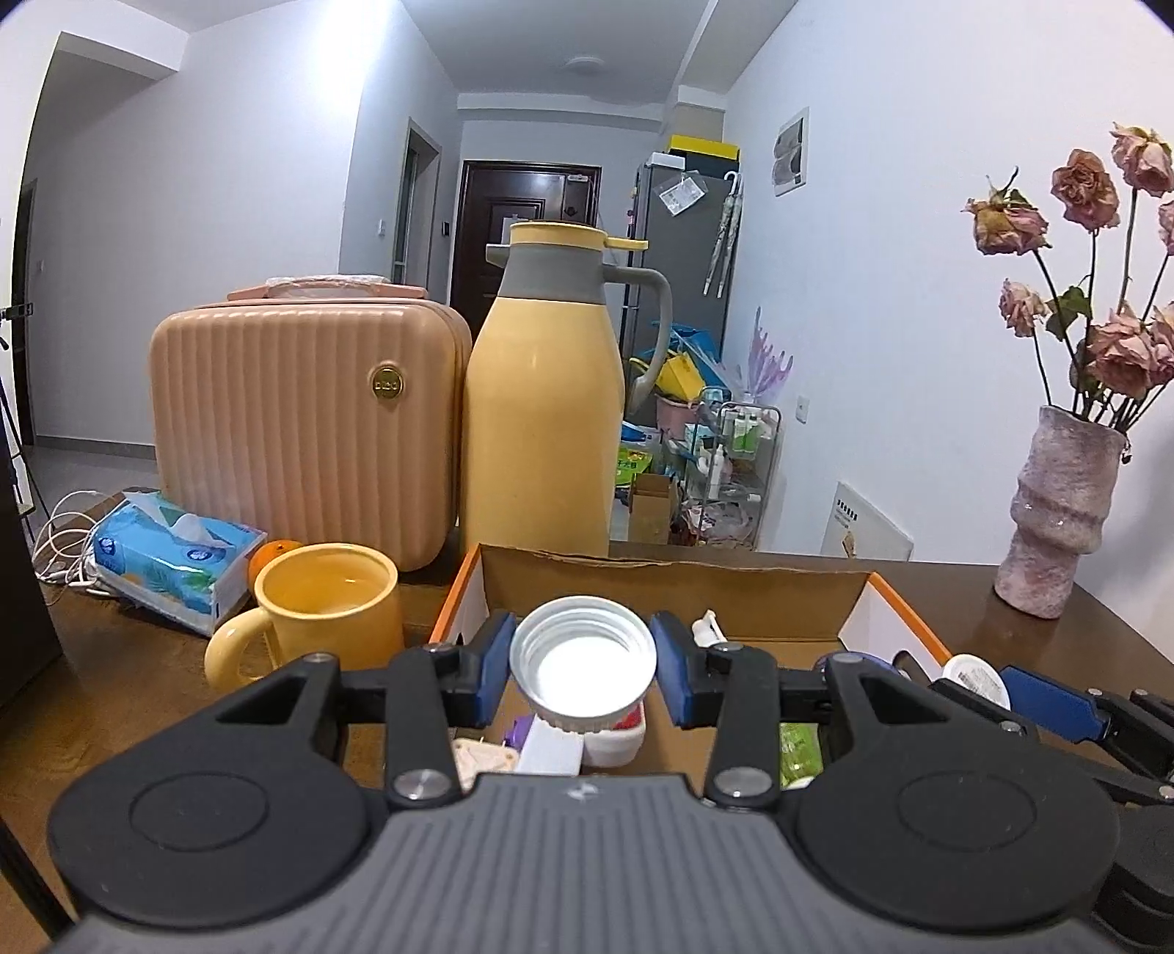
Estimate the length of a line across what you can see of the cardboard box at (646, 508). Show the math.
Physical size ≈ 18.3 cm
Edge pixels: (628, 507), (674, 510)
Size in pixels = √((674 - 628)² + (510 - 507)²) = 46 px
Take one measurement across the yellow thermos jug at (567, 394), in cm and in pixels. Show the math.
Physical size ≈ 15.0 cm
Edge pixels: (466, 378), (638, 406)
Size in pixels = √((638 - 466)² + (406 - 378)²) = 174 px
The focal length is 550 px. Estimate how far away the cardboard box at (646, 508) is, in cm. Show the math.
Distance = focal length · physical size / size in pixels = 550 · 18.3 / 46 = 218.8 cm
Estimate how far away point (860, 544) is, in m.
1.32
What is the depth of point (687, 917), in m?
0.04
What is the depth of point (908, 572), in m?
0.58
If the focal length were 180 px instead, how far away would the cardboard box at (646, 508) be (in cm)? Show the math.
Distance = focal length · physical size / size in pixels = 180 · 18.3 / 46 = 71.6 cm
